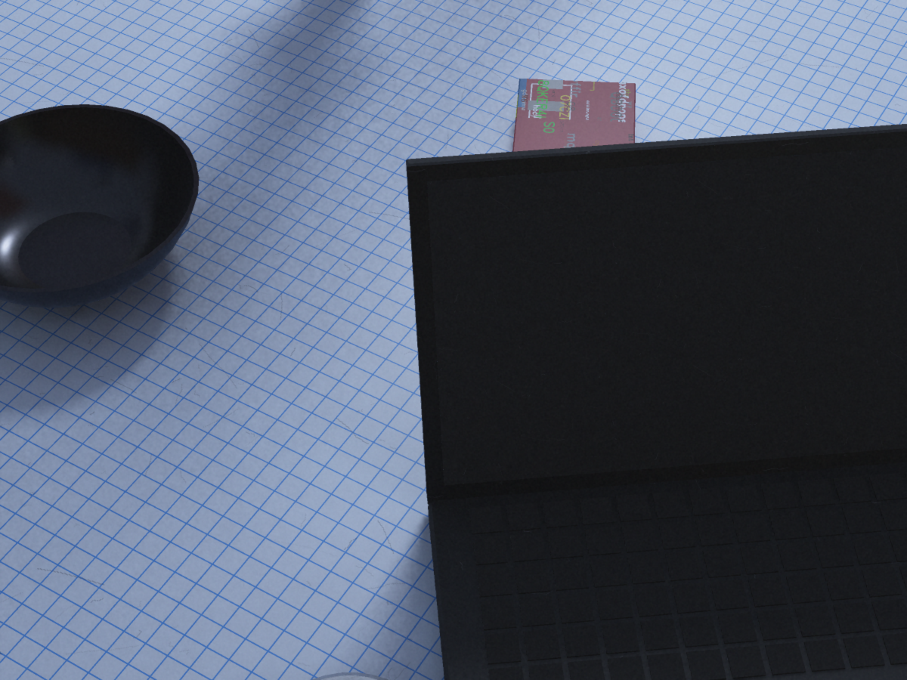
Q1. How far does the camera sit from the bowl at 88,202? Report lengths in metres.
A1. About 1.002m

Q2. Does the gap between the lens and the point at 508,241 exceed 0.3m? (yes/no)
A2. Yes

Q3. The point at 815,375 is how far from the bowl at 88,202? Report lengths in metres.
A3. About 0.462m

